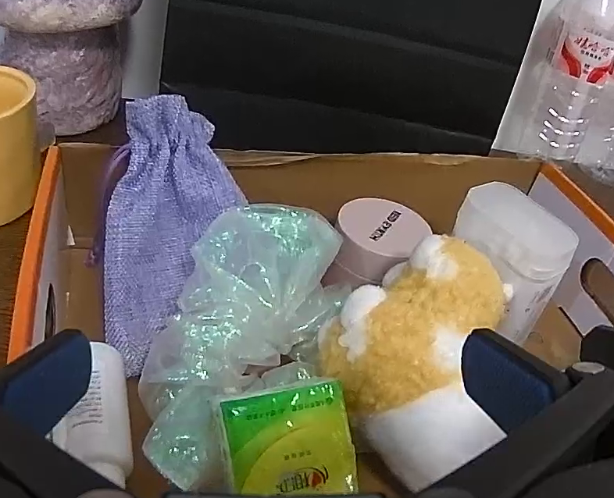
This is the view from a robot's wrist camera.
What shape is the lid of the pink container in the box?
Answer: Round and flat
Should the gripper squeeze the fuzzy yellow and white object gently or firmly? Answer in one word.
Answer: Gently
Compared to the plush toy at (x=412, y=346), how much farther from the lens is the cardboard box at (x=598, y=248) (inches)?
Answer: 4.8 in
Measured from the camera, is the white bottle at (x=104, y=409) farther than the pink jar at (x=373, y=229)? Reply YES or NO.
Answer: NO
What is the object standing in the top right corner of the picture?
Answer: It is a clear plastic bottle with a red and white label.
